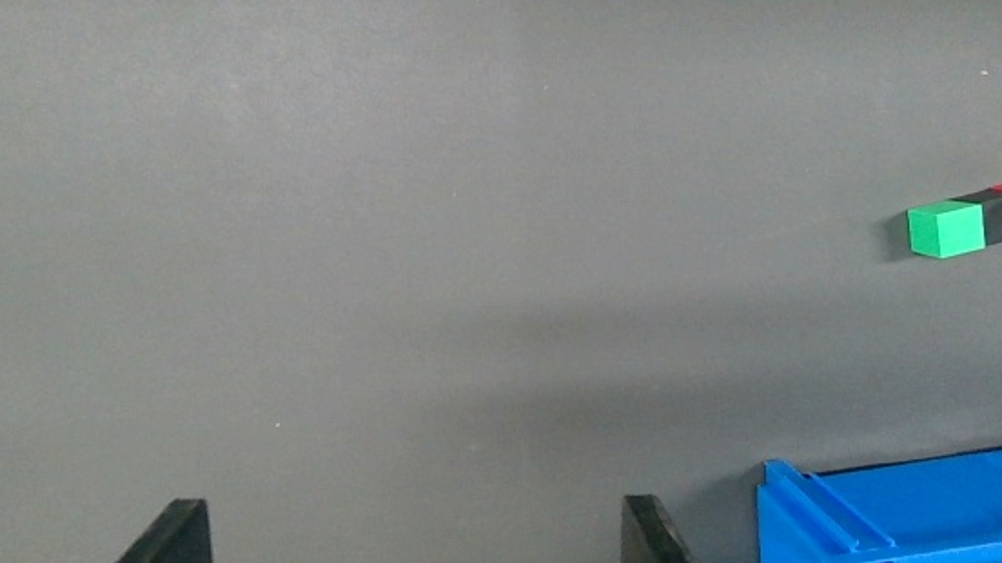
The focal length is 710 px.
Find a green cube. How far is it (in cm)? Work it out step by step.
Location: (948, 229)
Edges: (944, 202), (948, 257)
Size in the image = sqrt((948 - 944)^2 + (257 - 202)^2) = 55 px
Actual size: about 4.2 cm
Distance from the camera = focal length * actual size / size in the image = 710 * 4.2 / 55 = 54.2 cm
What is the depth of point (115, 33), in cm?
51.4
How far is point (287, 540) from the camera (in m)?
0.59
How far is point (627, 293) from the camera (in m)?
0.56
